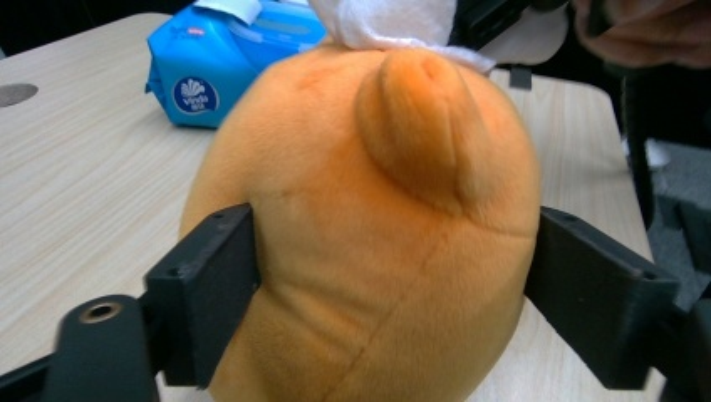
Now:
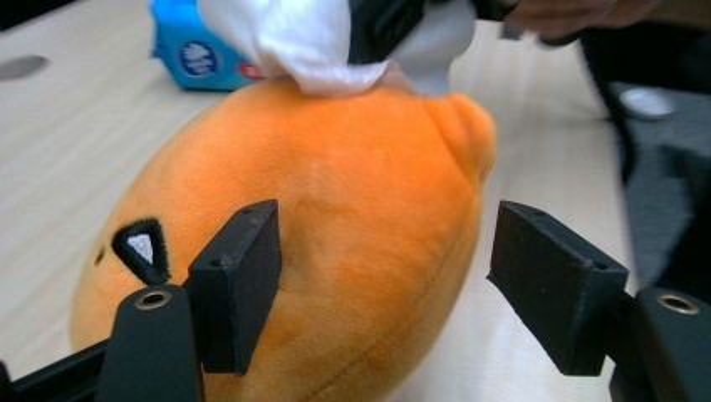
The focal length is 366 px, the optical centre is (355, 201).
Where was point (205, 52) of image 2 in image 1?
[201, 89]
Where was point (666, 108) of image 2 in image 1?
[659, 158]
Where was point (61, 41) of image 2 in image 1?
[56, 71]
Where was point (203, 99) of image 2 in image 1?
[197, 137]
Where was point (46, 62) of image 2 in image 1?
[37, 92]
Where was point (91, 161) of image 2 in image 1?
[65, 200]
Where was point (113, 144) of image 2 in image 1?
[92, 182]
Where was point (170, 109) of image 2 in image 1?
[160, 146]
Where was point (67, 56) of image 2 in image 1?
[60, 86]
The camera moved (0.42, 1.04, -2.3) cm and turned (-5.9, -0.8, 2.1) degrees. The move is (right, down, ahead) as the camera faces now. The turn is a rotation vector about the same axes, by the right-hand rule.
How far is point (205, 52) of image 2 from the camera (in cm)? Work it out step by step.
Same point in image 1: (201, 89)
Lens distortion: small
With the camera's turn undone = (201, 89) rotated by (5.9, 0.8, -2.1) degrees = (197, 53)
Parallax in x = 197 - 205 = -8 px, too small to triangulate
Depth by eye ~ 27.8 cm
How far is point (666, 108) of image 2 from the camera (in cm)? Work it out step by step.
Same point in image 1: (659, 158)
Lens distortion: small
With the camera's turn undone = (659, 158) rotated by (5.9, 0.8, -2.1) degrees = (671, 107)
Parallax in x = 671 - 666 = 5 px, too small to triangulate
Depth by eye ~ 133.9 cm
